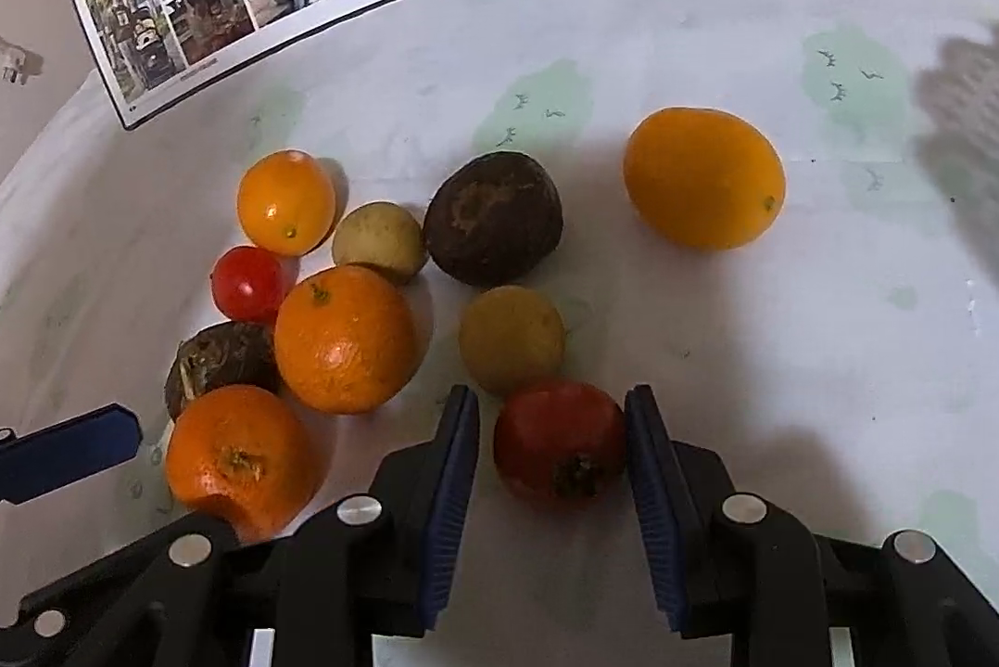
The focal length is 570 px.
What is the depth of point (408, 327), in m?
0.14
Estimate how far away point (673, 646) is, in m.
0.09
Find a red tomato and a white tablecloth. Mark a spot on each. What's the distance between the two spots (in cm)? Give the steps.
Red tomato: pixel (560, 452), depth ≈ 10.5 cm
White tablecloth: pixel (739, 25), depth ≈ 21.9 cm
Difference across the image ≈ 15.8 cm
Depth difference = 21.9 - 10.5 = 11.4 cm
Distance = √(difference across the image² + depth difference²) = √(15.8² + 11.4²) = 19.5 cm
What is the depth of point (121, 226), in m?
0.26
